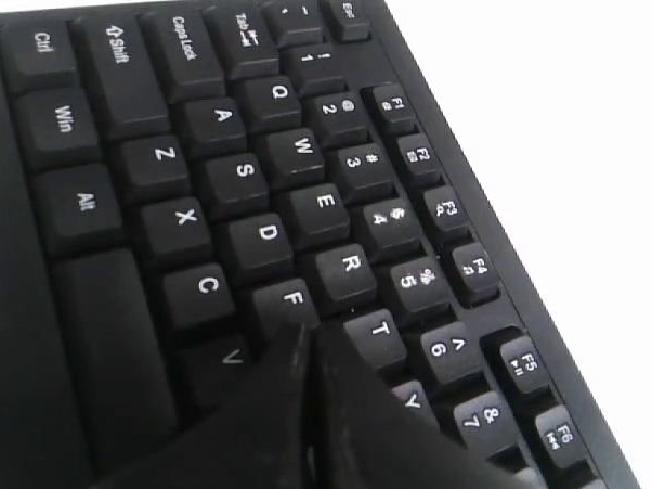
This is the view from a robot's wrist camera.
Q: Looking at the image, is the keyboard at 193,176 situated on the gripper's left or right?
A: Left.
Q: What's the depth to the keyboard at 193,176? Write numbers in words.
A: Six inches.
